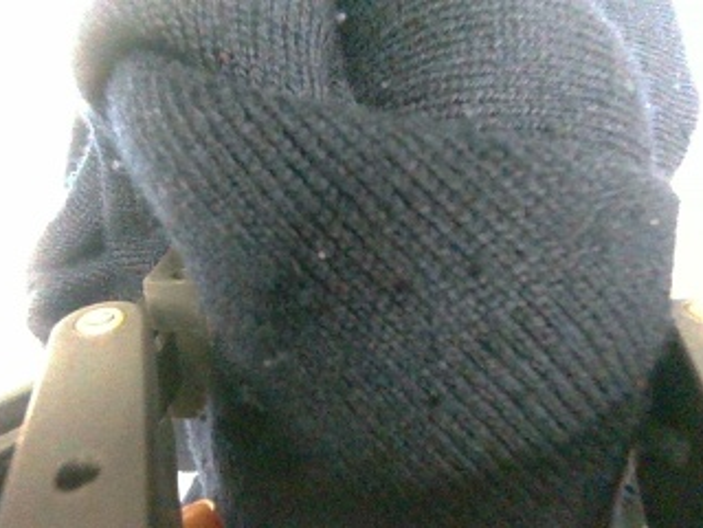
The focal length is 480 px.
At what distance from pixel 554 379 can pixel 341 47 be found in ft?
0.178

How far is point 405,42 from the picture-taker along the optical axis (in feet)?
0.213

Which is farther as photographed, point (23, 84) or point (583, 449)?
point (23, 84)

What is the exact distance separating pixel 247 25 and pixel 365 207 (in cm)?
2.9

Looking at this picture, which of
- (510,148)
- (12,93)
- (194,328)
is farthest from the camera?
(12,93)

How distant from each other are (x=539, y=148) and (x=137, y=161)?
5.5 centimetres

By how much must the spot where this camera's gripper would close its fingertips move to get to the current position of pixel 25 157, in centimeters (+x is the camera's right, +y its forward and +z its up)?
(-13.2, 7.7, 3.7)

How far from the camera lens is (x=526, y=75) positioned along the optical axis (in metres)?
0.063

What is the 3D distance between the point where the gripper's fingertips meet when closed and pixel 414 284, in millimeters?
47

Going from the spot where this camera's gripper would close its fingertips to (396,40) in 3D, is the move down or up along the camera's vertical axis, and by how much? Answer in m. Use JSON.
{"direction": "up", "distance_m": 0.026}

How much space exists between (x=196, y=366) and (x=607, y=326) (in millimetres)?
66

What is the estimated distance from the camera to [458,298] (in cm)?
6.2

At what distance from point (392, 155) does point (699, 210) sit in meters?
0.268

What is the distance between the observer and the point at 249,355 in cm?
6.9

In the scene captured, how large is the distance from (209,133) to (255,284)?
21 mm

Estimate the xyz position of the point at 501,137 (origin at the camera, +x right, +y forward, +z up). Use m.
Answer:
(0.019, 0.061, 0.016)

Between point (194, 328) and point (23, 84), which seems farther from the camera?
point (23, 84)

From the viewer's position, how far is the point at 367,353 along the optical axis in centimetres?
6.4

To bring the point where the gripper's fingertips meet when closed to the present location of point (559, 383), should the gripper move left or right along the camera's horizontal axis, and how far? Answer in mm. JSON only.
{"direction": "right", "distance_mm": 22}

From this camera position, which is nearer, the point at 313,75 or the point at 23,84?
the point at 313,75

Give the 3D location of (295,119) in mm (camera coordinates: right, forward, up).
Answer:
(-7, 61, 18)

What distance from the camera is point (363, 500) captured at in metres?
0.068

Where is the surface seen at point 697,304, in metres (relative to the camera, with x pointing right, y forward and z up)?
(0.058, 0.078, -0.007)

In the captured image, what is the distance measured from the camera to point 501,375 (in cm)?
6.2

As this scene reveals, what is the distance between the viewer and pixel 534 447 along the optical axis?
6.3 cm

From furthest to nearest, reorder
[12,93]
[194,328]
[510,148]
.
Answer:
[12,93]
[194,328]
[510,148]

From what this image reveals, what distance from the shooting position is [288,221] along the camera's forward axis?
62 mm
